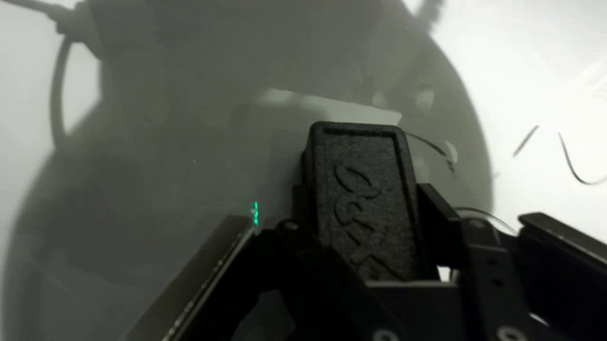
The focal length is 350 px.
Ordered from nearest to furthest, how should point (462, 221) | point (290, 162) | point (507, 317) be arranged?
point (507, 317), point (462, 221), point (290, 162)

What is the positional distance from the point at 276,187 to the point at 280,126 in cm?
3.8

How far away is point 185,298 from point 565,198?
247 millimetres

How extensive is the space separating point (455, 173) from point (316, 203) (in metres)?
0.113

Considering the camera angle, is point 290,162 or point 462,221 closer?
point 462,221

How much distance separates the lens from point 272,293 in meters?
0.156

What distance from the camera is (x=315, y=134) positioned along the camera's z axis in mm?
170

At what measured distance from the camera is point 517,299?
8.1 cm

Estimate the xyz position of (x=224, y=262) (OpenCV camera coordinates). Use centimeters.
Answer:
(-2.3, 2.7, 10.2)

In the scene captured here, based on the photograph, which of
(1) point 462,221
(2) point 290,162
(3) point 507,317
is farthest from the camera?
(2) point 290,162

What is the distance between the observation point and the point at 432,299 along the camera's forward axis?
0.091m

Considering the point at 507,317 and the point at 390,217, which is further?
the point at 390,217

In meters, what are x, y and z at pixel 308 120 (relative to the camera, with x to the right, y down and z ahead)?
(0.003, -0.030, 0.208)

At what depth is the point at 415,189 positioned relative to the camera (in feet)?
0.515

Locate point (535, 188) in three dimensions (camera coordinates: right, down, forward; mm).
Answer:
(151, 12, 226)

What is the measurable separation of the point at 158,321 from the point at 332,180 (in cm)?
9.4

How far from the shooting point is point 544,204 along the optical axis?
0.730 feet

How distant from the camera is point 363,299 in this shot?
80 mm

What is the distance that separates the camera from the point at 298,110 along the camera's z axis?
8.26 inches

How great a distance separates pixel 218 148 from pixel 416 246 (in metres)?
0.113

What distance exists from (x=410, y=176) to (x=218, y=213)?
0.096 metres

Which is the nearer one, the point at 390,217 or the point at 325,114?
the point at 390,217

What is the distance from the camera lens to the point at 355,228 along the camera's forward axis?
14.2 cm
